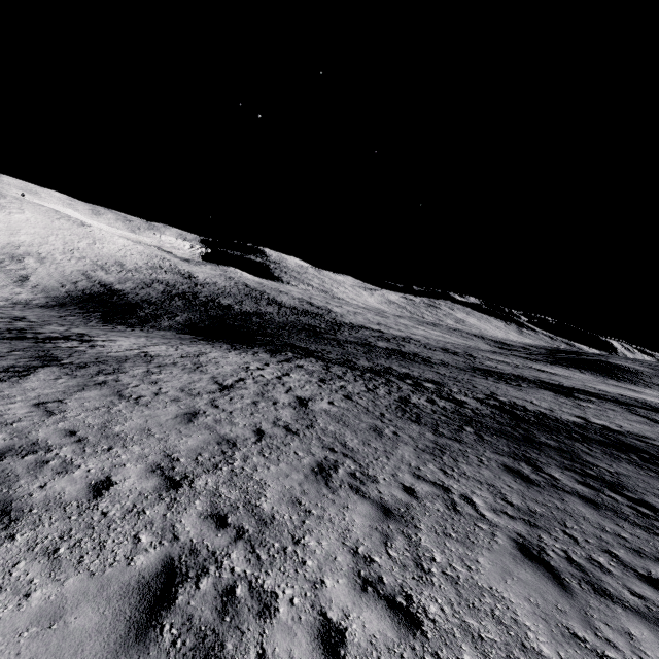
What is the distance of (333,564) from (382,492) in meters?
2.60

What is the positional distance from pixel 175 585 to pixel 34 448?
4.25 m

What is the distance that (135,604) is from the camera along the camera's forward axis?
3434 mm

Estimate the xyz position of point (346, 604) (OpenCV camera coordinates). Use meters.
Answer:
(0.20, 3.32, 3.97)

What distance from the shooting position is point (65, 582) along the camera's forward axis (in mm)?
3518

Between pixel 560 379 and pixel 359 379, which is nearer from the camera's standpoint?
pixel 359 379

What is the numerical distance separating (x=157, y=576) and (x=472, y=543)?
4955 millimetres

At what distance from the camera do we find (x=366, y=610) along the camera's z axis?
3957 mm

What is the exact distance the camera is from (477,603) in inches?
173

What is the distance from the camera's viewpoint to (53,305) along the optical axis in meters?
55.2

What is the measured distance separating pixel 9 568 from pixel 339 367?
22.3 m

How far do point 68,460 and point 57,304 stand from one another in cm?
6654

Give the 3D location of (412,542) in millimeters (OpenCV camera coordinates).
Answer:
(1376, 3529, 5469)

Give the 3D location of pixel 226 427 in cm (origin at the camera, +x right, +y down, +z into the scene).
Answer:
(-279, 265, 888)

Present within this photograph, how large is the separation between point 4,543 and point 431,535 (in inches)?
236

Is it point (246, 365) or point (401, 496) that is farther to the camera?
point (246, 365)

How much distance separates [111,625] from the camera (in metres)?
3.18

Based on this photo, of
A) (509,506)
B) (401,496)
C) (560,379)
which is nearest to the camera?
(401,496)

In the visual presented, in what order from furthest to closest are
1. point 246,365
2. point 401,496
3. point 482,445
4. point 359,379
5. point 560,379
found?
point 560,379 > point 359,379 > point 246,365 > point 482,445 > point 401,496

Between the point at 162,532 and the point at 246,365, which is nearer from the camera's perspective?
the point at 162,532

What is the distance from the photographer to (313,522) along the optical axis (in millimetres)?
5449

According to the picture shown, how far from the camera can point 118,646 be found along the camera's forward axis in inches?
119

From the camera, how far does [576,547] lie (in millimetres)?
6199
